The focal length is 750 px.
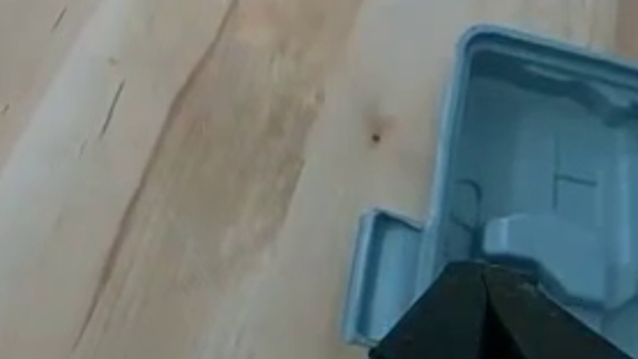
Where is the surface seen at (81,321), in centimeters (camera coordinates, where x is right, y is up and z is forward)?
(-6.7, -4.1, 22.3)

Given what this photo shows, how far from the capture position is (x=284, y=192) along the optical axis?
0.815 feet

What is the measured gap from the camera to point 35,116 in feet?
0.822

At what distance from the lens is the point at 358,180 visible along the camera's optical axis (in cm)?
25.3

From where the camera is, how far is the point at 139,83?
26.0cm

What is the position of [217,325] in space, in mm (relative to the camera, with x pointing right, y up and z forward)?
(-29, -43, 227)

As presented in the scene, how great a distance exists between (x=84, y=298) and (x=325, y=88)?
10.6cm

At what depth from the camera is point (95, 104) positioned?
0.255 m

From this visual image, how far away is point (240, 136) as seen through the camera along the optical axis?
0.838 feet

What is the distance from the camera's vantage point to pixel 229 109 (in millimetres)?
260

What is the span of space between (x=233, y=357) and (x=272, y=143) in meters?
0.073

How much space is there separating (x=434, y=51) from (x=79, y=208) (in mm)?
137

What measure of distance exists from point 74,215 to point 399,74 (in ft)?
0.397

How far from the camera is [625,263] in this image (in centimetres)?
23.9

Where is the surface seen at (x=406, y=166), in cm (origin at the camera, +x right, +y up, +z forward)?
(3.1, 0.4, 25.7)

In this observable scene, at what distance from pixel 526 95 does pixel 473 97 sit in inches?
0.82

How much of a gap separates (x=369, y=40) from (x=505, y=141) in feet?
0.212

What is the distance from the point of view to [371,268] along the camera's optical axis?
0.686ft
